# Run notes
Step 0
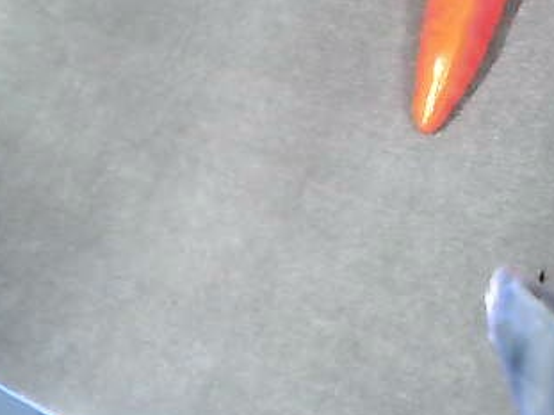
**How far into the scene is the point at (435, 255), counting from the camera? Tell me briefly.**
Around 331 millimeters.

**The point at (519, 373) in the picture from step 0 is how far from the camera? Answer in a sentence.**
It's 129 millimeters away.

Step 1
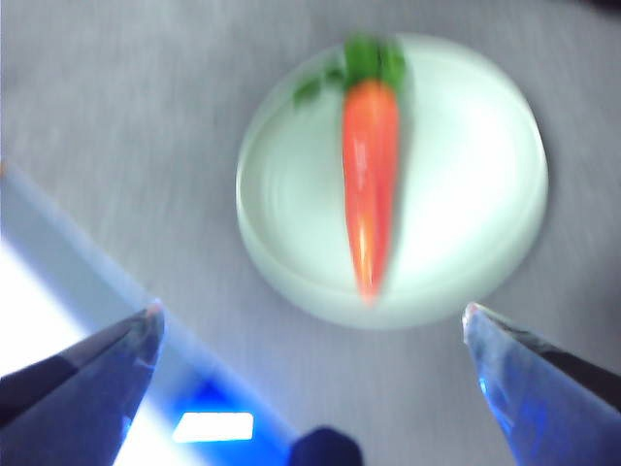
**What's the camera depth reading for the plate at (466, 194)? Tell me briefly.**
288 millimeters.

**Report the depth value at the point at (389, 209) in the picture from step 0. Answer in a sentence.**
That's 341 millimeters.

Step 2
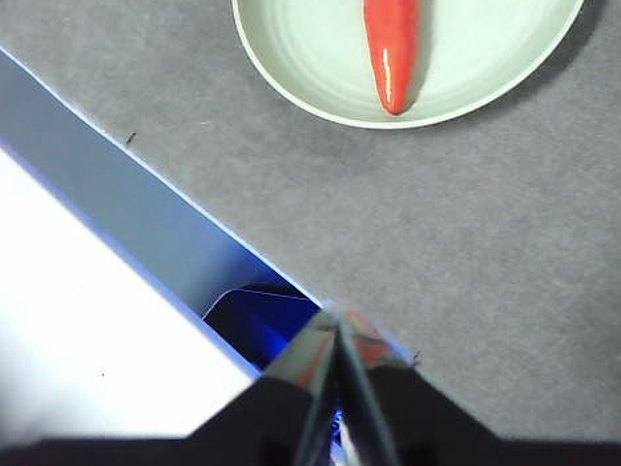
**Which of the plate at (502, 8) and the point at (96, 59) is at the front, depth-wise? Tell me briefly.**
Closer: the plate at (502, 8)

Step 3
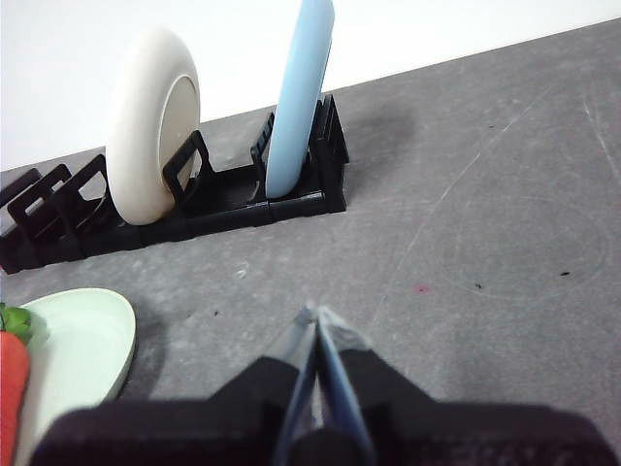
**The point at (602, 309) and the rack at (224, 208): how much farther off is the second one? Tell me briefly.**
by 195 millimeters

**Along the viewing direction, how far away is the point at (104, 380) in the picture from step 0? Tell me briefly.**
Close to 352 millimeters.

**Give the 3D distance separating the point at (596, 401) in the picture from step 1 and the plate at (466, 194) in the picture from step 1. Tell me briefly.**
About 238 millimeters, straight-line.

